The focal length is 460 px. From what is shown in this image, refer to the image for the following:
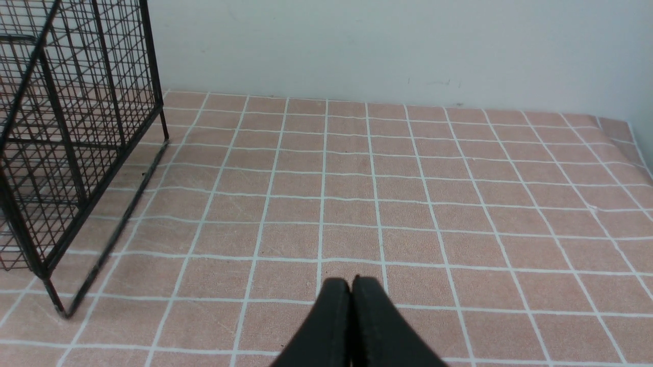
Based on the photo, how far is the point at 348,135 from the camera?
0.52 meters

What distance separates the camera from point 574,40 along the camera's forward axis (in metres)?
0.54

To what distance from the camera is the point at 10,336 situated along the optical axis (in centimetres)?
29.2

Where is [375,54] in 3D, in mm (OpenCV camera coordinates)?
(48, -166, 559)

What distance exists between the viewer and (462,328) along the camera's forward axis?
0.32 metres

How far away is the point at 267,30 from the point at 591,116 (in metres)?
0.42

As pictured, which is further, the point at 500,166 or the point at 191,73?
the point at 191,73

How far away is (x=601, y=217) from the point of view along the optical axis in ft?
1.41

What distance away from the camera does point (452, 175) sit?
46.9 centimetres

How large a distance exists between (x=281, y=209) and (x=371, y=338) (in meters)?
0.33

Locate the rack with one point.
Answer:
(76, 127)

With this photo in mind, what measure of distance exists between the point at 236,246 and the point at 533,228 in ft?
0.84

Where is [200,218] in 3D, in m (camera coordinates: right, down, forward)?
(-0.116, 0.023, 0.394)

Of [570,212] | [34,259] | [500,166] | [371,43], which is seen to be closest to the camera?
[34,259]

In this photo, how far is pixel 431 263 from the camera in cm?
36.9

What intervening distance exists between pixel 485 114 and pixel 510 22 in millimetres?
111

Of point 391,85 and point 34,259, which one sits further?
point 391,85

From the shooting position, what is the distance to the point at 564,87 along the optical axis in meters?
0.57
